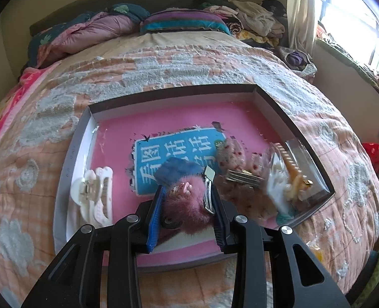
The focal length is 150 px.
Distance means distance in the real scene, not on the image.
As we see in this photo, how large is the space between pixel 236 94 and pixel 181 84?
0.386 ft

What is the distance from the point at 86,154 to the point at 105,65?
0.357 m

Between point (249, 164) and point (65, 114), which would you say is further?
point (65, 114)

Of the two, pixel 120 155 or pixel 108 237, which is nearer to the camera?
pixel 108 237

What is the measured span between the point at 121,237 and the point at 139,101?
210 mm

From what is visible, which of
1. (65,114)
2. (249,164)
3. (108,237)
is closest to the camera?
(108,237)

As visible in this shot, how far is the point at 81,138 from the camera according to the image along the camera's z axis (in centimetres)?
17.7

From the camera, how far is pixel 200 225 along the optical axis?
0.283 ft

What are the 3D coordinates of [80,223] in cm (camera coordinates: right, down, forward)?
(-12.2, 7.9, 12.7)

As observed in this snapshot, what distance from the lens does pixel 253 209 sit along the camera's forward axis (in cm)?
12.5

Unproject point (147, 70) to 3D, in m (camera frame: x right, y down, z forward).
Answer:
(-0.107, -0.217, 0.346)

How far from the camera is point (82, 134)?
0.588ft

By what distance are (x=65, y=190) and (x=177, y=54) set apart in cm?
48.1

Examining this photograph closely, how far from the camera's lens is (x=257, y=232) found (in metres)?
0.065

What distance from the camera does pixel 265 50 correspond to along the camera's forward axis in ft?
1.707

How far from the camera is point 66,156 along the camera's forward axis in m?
0.142

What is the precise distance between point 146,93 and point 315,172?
26.2cm

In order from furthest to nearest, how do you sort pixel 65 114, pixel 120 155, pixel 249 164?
pixel 65 114, pixel 120 155, pixel 249 164

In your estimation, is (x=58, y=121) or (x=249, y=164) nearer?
(x=249, y=164)

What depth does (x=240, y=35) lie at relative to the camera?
109.8cm

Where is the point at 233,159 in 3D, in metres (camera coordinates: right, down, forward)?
(0.046, 0.006, 0.157)

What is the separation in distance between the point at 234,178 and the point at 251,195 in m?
0.024

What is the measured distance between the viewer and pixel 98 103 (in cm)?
20.8
